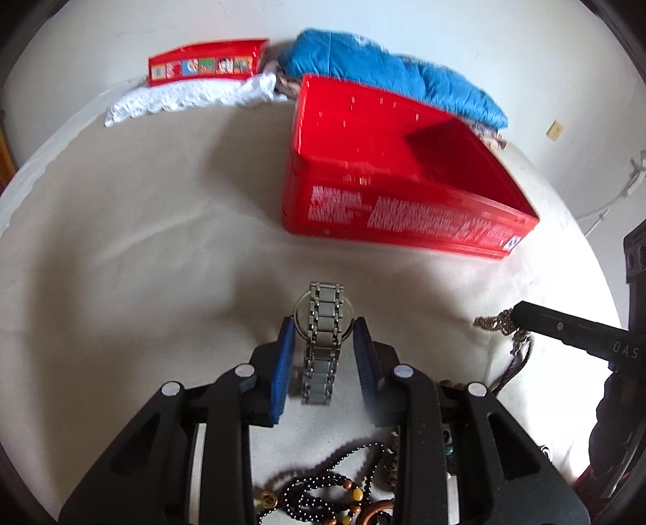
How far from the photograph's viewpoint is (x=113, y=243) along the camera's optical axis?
14.6cm

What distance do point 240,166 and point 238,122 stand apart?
4.38 inches

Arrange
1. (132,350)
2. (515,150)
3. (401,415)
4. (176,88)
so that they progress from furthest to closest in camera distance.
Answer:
(515,150) → (176,88) → (132,350) → (401,415)

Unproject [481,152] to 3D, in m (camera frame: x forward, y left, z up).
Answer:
(0.263, -0.214, 0.155)

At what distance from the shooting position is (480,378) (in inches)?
5.81

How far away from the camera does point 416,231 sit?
0.611 ft

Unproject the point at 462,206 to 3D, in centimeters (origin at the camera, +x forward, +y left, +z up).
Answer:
(16.3, -10.4, 4.5)

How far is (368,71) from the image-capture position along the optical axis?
311 millimetres

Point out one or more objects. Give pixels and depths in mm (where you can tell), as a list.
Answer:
- silver metal-link watch (323, 323): 114 mm
- open red tin box (403, 194): 155 mm
- dark cord (512, 364)
- red lid (206, 67): 298 mm

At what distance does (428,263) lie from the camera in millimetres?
198

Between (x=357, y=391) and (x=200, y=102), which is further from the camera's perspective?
(x=200, y=102)

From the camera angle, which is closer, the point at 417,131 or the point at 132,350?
the point at 132,350

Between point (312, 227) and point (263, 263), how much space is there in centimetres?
4.5

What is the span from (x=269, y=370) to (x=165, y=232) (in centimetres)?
14.6

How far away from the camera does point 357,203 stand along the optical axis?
0.162 m

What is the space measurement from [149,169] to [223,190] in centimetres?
10.2

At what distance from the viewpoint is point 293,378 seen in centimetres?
13.1

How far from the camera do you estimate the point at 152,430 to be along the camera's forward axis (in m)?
0.048
